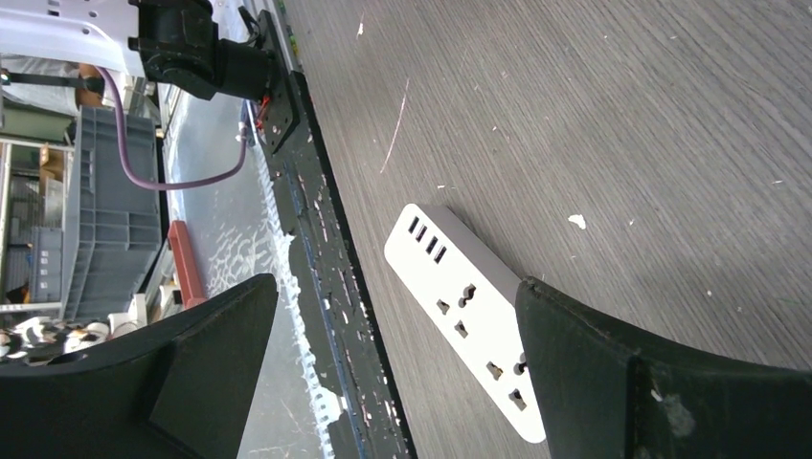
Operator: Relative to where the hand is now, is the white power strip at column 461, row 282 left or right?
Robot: I'm going with right.
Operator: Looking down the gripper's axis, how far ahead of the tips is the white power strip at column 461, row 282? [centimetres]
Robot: The white power strip at column 461, row 282: 5.3 centimetres.
